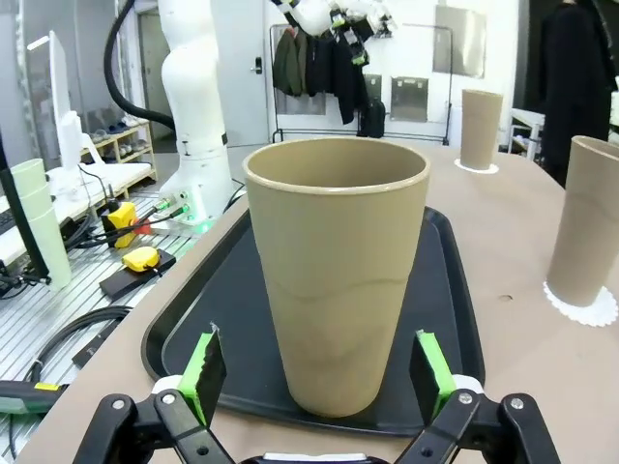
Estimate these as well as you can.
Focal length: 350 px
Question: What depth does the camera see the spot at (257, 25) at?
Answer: 3534 millimeters

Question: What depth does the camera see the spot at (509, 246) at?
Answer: 393 millimeters

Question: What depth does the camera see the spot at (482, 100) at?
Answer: 568 millimeters

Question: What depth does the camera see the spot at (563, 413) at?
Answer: 186 millimeters

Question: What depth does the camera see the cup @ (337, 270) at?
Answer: 142 millimeters

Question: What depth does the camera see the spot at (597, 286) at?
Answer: 267 millimeters

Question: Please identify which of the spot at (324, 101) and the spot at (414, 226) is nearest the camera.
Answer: the spot at (414, 226)

